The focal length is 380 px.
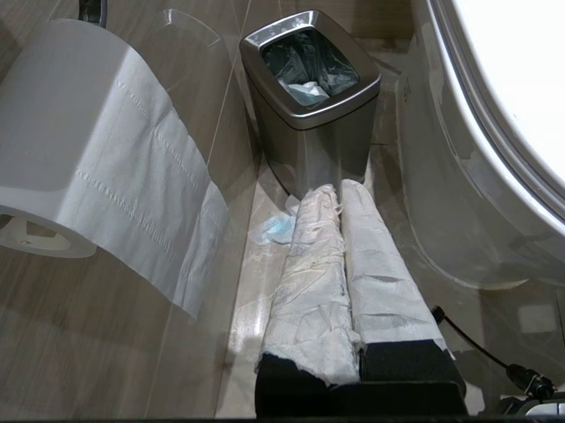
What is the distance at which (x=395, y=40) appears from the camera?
1.096 metres

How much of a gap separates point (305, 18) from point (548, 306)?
2.212 ft

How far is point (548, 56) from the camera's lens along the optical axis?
1.176 feet

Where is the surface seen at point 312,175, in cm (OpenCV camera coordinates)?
(5.8, -6.7, 71.0)

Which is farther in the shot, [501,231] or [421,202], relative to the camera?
[421,202]

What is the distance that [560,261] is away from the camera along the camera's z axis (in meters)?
0.346

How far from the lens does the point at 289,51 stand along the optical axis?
0.719 metres

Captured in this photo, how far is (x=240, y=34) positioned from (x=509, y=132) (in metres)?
0.495

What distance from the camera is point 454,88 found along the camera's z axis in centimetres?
38.5

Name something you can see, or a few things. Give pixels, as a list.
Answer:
- toilet roll (70,146)

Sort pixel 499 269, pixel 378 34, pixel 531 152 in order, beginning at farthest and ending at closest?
1. pixel 378 34
2. pixel 499 269
3. pixel 531 152

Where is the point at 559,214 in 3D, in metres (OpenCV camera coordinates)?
(0.243, 0.003, 0.321)

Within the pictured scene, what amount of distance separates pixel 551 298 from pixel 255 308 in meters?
0.539

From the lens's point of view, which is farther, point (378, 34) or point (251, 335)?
point (378, 34)

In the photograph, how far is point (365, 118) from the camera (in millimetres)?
638

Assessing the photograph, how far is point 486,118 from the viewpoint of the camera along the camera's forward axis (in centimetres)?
35.2

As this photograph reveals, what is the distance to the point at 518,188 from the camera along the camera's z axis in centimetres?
33.8

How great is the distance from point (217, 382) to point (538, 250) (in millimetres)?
526
